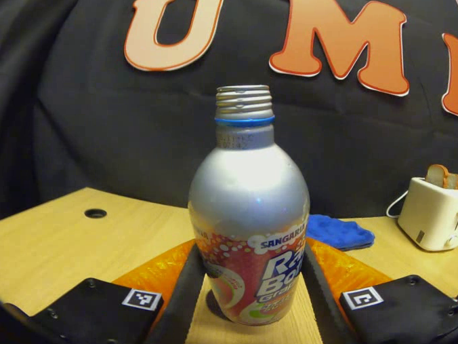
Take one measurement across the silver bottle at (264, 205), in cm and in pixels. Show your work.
True size ≈ 5.7 cm
Edges: (188, 205), (309, 205)
Size in the image = 309 - 188 = 121 px
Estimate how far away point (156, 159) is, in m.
0.477
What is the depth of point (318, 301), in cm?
7.5
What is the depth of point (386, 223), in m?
0.480
